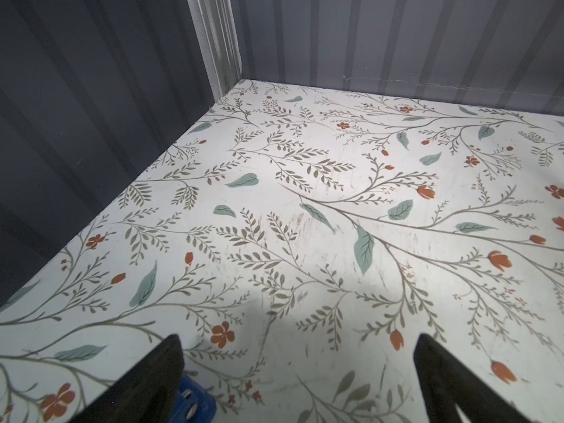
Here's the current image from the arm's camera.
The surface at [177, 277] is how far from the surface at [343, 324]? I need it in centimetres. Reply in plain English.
My estimate is 12.2 centimetres.
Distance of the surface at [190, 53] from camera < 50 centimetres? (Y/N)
Y
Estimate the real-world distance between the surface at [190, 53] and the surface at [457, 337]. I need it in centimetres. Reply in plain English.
Around 44.5 centimetres.
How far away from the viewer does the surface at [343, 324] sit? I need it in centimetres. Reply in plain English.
14.9 centimetres or so.
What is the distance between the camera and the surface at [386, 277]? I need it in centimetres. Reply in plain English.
That's 16.5 centimetres.
